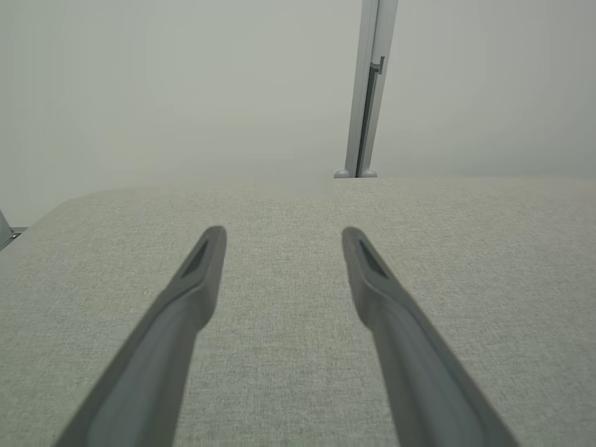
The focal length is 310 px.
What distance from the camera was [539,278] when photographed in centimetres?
27.3

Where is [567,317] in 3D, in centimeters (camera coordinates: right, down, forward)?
(21.2, 7.4, 23.9)

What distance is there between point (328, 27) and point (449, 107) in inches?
12.88

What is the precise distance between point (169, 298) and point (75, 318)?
0.769 ft

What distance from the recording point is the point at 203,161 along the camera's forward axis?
2.491ft

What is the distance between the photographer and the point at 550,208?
0.38 meters

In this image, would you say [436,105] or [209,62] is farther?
[436,105]

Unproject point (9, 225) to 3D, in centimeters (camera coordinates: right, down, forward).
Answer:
(-84.0, 0.7, 85.1)

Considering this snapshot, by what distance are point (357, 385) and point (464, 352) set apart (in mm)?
81

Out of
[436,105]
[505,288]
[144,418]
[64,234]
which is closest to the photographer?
[144,418]

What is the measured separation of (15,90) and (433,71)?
3.054 feet

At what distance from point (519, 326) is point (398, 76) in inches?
23.07

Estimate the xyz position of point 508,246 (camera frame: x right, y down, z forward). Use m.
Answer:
(0.213, 0.023, 0.311)

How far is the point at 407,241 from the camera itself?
0.32 metres

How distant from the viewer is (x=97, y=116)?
68.5 centimetres

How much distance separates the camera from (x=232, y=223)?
13.88 inches

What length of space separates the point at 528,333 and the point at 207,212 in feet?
1.10

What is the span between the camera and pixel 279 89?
66.6 cm

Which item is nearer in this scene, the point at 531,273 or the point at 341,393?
the point at 341,393

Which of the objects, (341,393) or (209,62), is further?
(209,62)

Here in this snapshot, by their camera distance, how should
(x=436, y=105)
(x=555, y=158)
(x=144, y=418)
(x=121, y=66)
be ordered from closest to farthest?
(x=144, y=418) → (x=121, y=66) → (x=436, y=105) → (x=555, y=158)

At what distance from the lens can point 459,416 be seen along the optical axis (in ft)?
0.17

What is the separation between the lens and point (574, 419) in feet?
0.60
